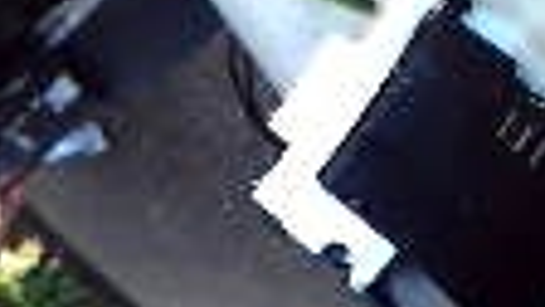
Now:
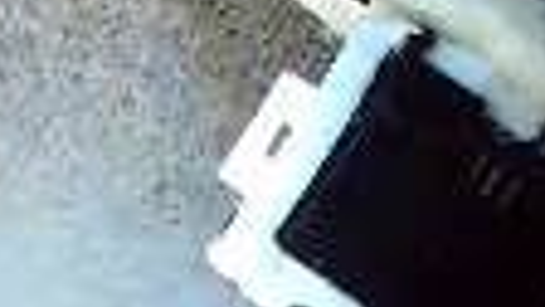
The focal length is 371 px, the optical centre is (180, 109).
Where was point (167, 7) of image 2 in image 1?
moved
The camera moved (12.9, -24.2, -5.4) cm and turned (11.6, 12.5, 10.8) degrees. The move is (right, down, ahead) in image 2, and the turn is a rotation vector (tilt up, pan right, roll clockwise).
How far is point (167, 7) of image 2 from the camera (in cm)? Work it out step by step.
In image 1: it moved, so can't triangulate
Depth ≈ 8.9 cm
